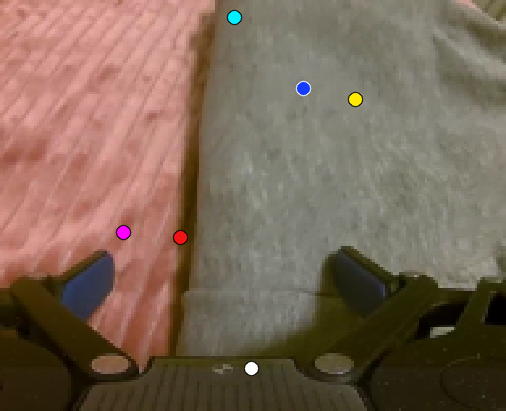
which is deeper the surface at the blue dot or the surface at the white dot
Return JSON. {"value": "surface at the blue dot"}
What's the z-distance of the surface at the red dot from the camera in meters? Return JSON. {"value_m": 0.179}
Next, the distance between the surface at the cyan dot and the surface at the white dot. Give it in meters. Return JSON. {"value_m": 0.179}
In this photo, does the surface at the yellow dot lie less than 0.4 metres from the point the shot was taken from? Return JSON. {"value": true}
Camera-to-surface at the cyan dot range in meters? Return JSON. {"value_m": 0.187}
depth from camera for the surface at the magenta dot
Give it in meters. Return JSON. {"value_m": 0.170}
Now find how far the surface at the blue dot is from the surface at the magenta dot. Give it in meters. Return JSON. {"value_m": 0.110}
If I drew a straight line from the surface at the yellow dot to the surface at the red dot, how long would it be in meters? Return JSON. {"value_m": 0.110}
